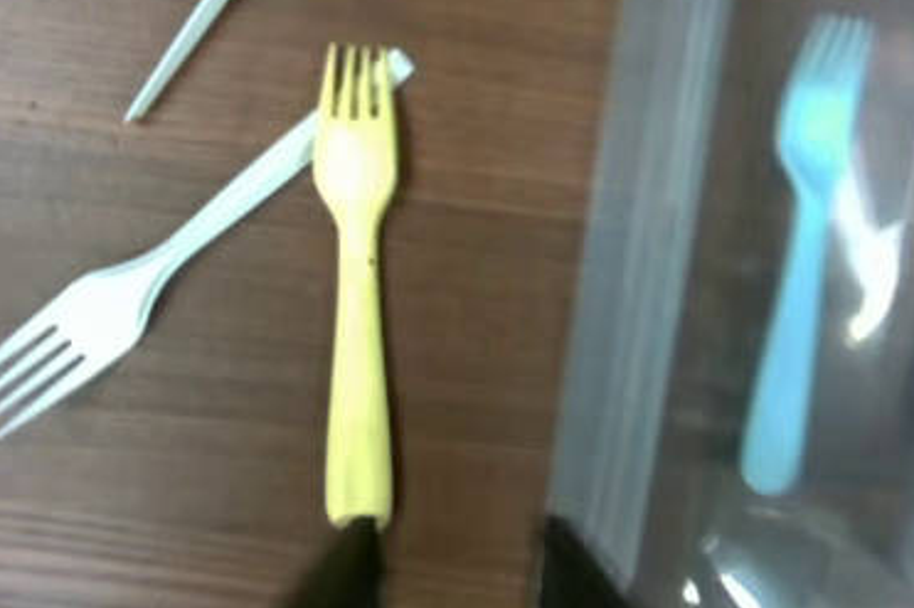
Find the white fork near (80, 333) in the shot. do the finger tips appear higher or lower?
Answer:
The finger tips are lower in the shot.
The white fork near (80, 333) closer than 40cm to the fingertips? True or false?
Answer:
true
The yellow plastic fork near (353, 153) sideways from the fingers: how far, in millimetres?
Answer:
Roughly 35mm left.
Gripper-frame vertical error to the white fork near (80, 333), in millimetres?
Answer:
You'd move 57mm down.
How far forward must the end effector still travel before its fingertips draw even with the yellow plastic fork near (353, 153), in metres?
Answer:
That'd be 0.170m.
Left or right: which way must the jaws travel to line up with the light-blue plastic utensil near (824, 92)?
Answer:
That's right.
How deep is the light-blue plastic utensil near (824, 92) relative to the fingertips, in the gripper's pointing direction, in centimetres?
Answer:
19.6cm along the approach axis.
